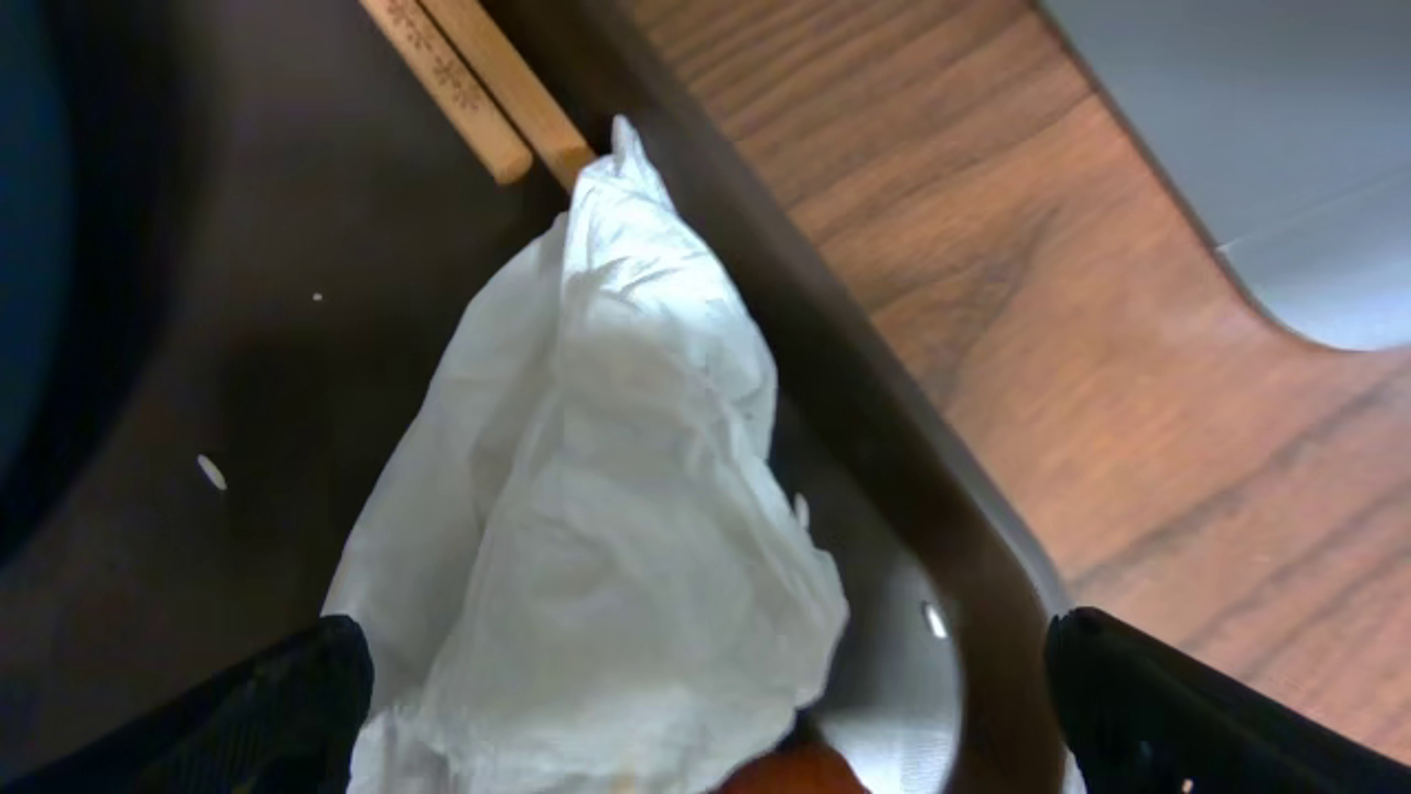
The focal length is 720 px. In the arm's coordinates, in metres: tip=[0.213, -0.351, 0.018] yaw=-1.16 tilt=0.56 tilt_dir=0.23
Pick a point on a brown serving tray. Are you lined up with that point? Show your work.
Brown serving tray: pixel (325, 197)
Going straight down, the gripper lands at: (704, 652)
Error right in the picture ≈ -0.062 m
Error up in the picture ≈ 0.070 m
Picture right, in the arm's axes = (cos(yaw), sin(yaw)) = (cos(-1.16), sin(-1.16)) = (0.399, -0.917)
Picture up, in the arm's axes = (-sin(yaw), cos(yaw)) = (0.917, 0.399)
Move = error right * picture right + error up * picture up = -0.062 * (0.399, -0.917) + 0.070 * (0.917, 0.399) = (0.039, 0.085) m
Target = tip + move = (0.213, -0.351) + (0.039, 0.085) = (0.252, -0.266) m
Distance to move = sqrt(0.039^2 + 0.085^2) = 0.094 m
Lined up (within 0.02 m)? 0.094 >= 0.02, so no
